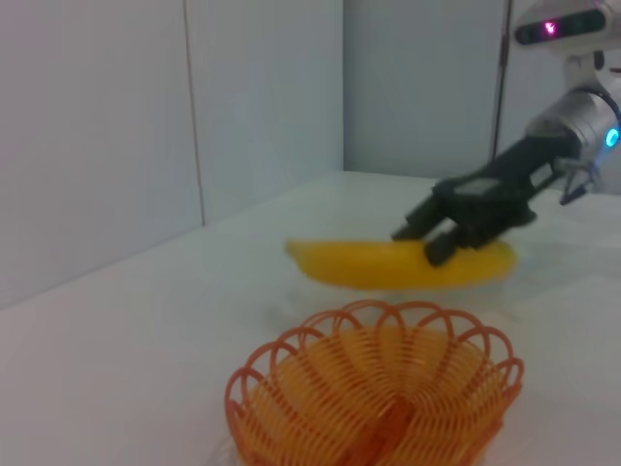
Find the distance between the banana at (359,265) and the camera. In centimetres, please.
I'd say 40.8 centimeters.
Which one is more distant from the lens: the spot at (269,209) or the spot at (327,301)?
The spot at (269,209) sits farther back.
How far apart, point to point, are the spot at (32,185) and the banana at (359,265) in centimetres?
I'd say 29.5 centimeters.
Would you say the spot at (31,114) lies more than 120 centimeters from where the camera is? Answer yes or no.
no
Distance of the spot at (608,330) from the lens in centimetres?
43.5 centimeters or so.
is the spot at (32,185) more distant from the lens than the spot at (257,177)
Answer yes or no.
no
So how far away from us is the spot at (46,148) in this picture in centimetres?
Roughly 51.5 centimeters.
